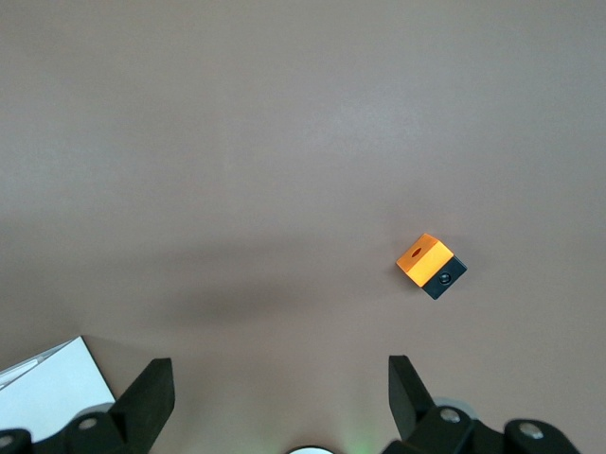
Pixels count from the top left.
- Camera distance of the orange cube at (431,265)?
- Approximately 55.8 centimeters.
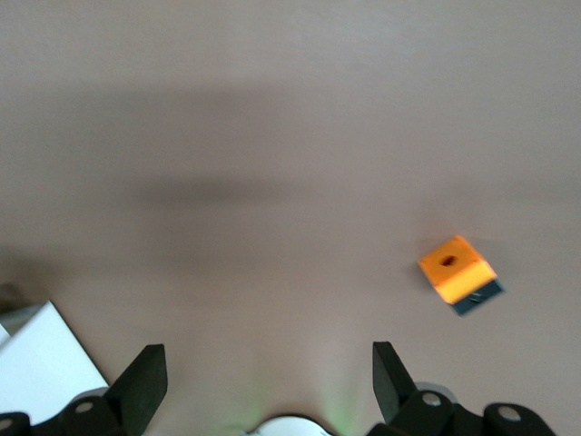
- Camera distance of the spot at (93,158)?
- Approximately 47.1 centimeters.
